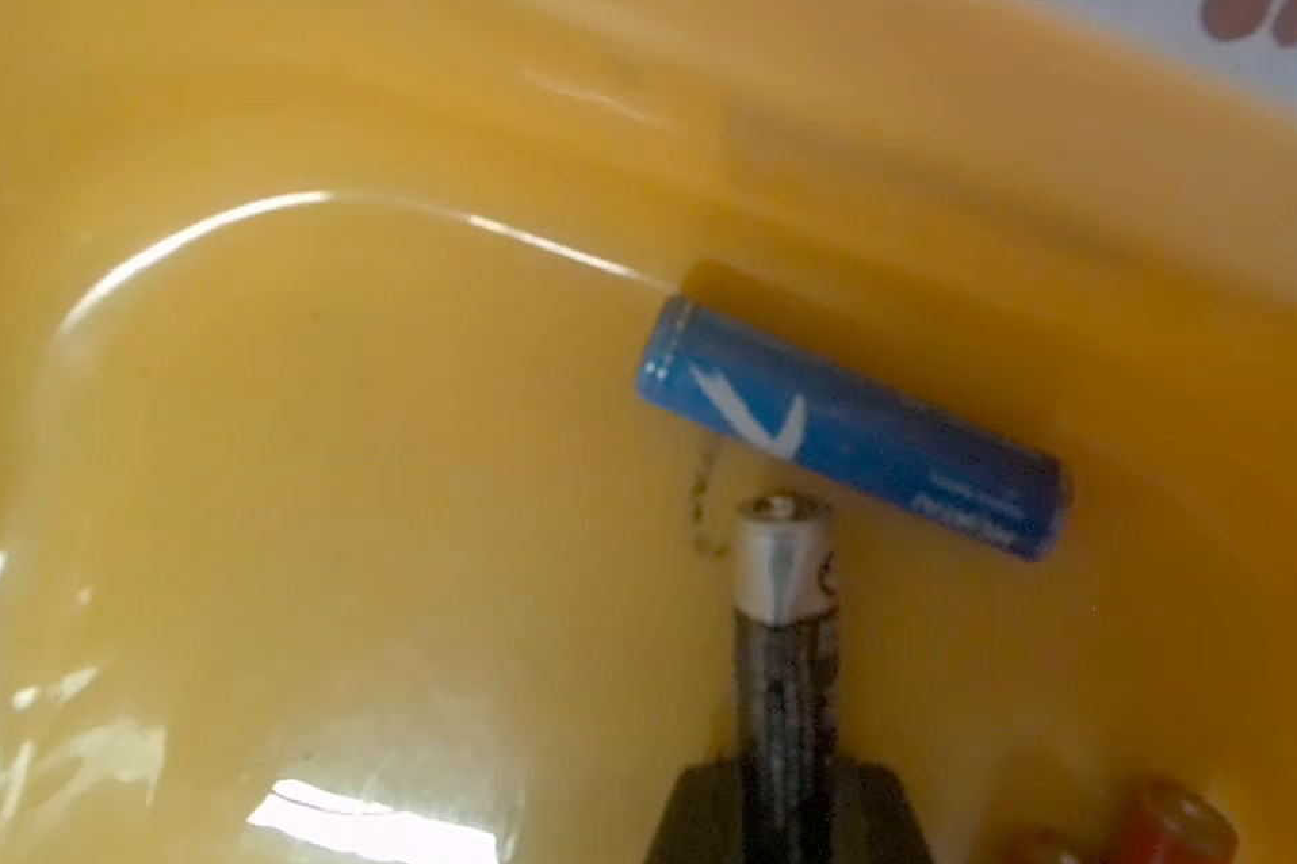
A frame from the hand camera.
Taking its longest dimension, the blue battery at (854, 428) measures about 1.7 inches.
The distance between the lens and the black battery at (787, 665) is 3.4 inches.
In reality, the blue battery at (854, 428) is 0.4 inches wide.
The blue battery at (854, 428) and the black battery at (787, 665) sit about 0.9 inches from each other.
